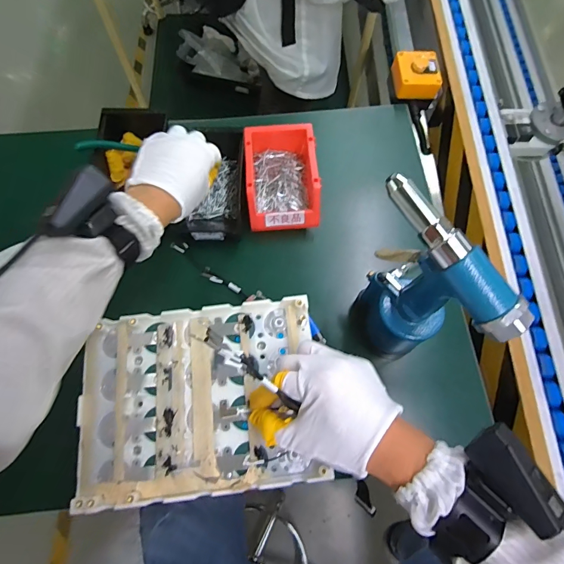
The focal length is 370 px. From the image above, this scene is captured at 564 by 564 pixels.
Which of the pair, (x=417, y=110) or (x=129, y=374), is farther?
(x=417, y=110)

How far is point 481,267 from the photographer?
319 mm

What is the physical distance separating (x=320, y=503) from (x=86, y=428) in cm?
105.2

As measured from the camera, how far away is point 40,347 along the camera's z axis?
274 mm

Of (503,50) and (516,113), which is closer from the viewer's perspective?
(516,113)

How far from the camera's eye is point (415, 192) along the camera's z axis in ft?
1.017

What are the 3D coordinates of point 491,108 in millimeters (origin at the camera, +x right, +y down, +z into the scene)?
(419, -347, 743)

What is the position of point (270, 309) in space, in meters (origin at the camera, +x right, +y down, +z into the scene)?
(-0.013, 0.030, 0.404)

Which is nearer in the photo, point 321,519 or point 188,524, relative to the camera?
point 188,524

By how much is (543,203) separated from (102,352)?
1.339 m

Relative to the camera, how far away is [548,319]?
55.4cm

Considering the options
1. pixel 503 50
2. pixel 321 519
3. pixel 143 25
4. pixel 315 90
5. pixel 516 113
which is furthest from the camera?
pixel 143 25

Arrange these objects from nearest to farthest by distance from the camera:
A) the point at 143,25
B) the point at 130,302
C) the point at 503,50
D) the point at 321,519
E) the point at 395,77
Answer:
the point at 130,302 < the point at 395,77 < the point at 321,519 < the point at 503,50 < the point at 143,25

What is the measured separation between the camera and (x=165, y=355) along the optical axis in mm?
384

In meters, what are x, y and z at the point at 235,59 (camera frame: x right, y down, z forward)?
(-0.203, -0.976, 1.635)

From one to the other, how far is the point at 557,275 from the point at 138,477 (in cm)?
124.5

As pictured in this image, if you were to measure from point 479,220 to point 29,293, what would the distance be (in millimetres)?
593

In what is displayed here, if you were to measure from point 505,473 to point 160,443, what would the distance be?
29.0 cm

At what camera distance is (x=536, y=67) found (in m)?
1.355

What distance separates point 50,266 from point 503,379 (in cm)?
57.3

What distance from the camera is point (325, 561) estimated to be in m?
1.136

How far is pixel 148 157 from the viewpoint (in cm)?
42.6

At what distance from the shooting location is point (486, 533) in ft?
0.858
